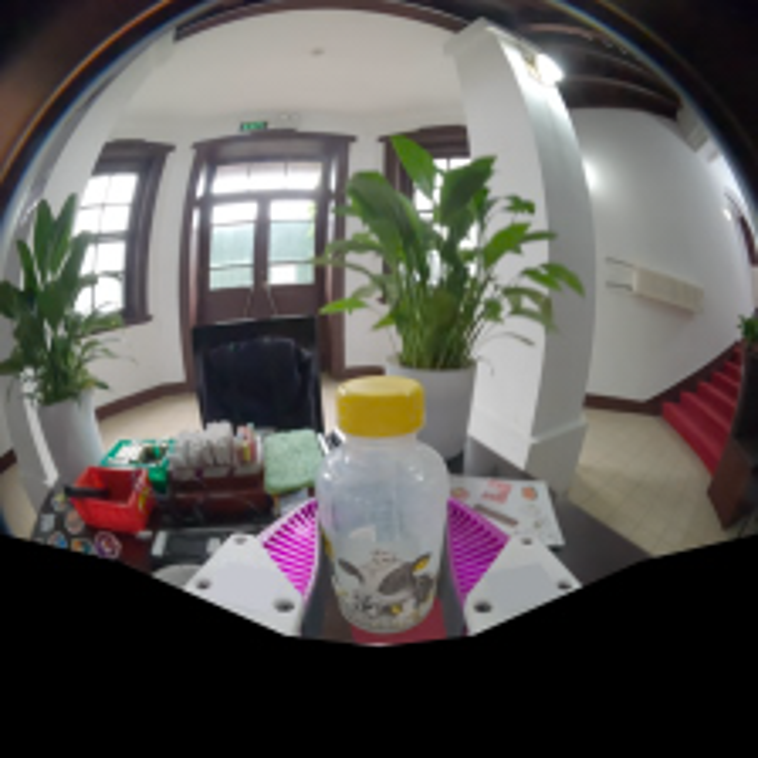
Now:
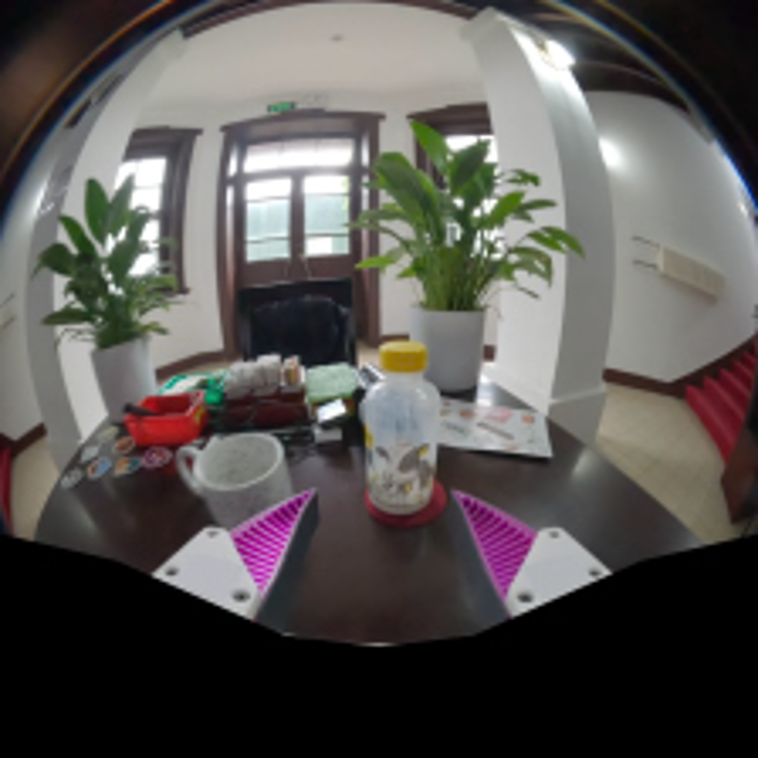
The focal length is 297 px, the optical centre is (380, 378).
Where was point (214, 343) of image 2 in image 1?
[176, 374]
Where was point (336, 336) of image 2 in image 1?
[299, 385]
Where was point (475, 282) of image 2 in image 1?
[463, 328]
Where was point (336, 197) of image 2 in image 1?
[302, 224]
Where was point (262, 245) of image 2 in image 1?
[225, 272]
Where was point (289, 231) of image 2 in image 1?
[253, 258]
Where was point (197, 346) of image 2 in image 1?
[160, 377]
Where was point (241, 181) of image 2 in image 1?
[208, 203]
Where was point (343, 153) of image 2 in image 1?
[311, 177]
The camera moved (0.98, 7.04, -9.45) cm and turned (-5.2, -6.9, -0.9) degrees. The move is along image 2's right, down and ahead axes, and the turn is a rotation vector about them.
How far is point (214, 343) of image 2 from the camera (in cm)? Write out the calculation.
Same point in image 1: (176, 374)
Lens distortion: too large to triangulate
Estimated depth ≈ 304.3 cm
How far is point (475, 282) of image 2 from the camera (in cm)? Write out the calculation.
Same point in image 1: (463, 328)
Lens distortion: too large to triangulate
Estimated depth ≈ 53.6 cm
